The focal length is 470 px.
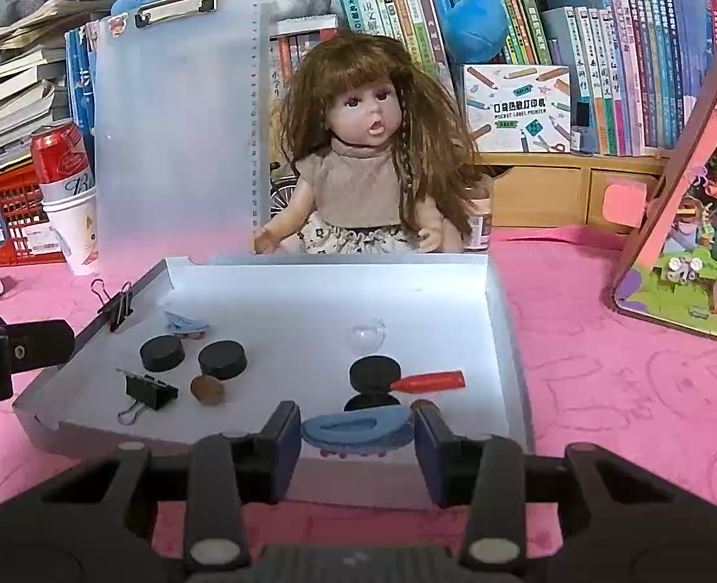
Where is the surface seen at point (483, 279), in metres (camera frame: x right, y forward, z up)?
(0.105, 0.394, 0.010)

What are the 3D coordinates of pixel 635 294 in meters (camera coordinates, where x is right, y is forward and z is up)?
(0.226, 0.344, -0.002)

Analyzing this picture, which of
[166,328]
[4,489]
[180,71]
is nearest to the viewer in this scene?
[4,489]

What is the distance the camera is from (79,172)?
469mm

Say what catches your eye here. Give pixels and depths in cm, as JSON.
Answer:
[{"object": "doll", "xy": [368, 161], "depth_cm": 43.4}, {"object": "pink tabletop", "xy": [682, 404], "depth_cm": 25.6}, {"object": "black disc", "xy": [375, 372], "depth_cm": 30.6}, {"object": "blue hair clip", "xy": [358, 428], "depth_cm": 14.8}, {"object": "white tray", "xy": [497, 301], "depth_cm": 34.2}]

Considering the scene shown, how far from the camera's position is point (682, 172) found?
282mm

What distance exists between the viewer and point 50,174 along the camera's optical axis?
44.6cm

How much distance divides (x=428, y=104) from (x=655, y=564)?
1.395 feet

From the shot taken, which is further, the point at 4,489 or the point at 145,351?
the point at 145,351

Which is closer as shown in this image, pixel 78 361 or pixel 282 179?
pixel 78 361

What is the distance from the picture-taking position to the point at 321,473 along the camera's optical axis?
21.0 centimetres

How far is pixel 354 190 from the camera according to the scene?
17.63 inches

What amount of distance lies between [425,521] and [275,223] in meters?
0.331

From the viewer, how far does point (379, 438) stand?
0.144 m

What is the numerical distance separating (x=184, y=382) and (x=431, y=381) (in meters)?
0.167

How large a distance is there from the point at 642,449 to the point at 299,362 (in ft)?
0.762

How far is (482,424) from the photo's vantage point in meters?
0.265

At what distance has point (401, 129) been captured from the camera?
16.70 inches
